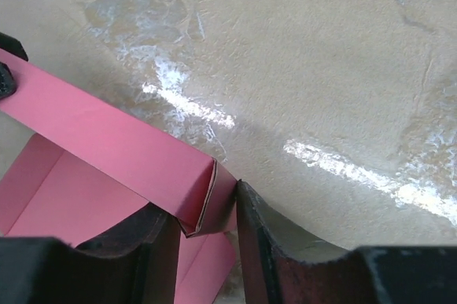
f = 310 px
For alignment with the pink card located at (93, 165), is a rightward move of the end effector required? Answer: no
